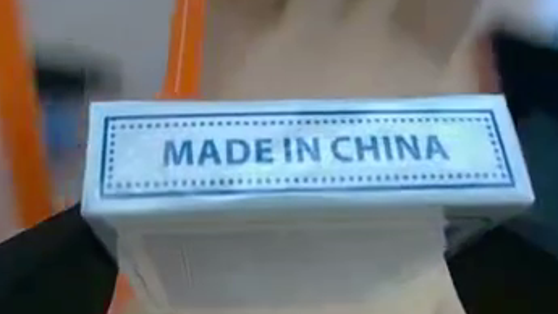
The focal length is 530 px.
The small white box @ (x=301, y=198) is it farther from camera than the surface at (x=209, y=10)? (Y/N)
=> N
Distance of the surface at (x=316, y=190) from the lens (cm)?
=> About 7.6 centimeters.
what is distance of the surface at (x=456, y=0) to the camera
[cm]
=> 34.9 centimeters or so.
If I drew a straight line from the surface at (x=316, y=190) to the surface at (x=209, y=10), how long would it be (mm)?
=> I get 222 millimeters.
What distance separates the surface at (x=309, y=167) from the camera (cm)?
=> The surface at (x=309, y=167) sits about 7.7 centimeters away.
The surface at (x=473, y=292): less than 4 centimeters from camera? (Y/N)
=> N
